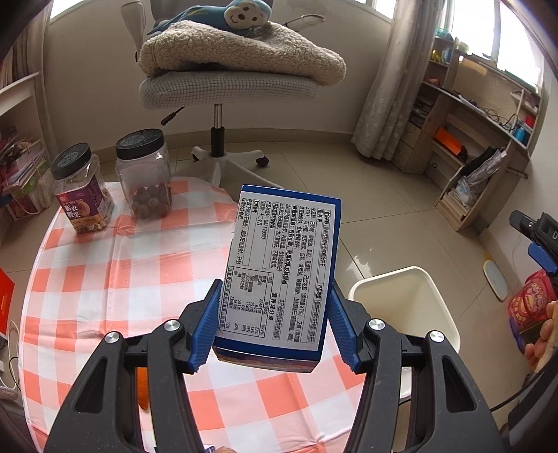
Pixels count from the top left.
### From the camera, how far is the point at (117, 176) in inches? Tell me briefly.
Maybe 35.7 inches.

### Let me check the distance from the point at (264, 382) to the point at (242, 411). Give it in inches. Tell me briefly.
Looks like 2.0 inches.

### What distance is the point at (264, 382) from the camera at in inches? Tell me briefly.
The depth is 8.9 inches.

